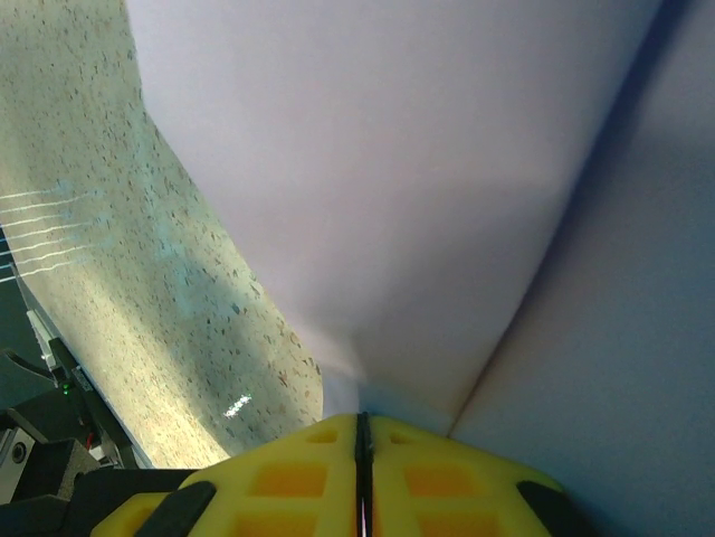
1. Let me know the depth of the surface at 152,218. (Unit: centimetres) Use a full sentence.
The camera is separated from the surface at 152,218 by 14.8 centimetres.
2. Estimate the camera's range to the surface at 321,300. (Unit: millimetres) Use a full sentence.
The estimated depth of the surface at 321,300 from the camera is 93 millimetres.
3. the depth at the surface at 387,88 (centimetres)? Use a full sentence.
In this image, the depth of the surface at 387,88 is roughly 6.4 centimetres.
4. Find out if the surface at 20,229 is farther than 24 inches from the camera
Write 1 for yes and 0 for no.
0
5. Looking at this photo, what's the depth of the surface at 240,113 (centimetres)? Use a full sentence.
Seen from the camera, the surface at 240,113 lies at a depth of 9.3 centimetres.
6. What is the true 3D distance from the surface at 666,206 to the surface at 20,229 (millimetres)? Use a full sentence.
The distance of the surface at 666,206 from the surface at 20,229 is about 514 millimetres.
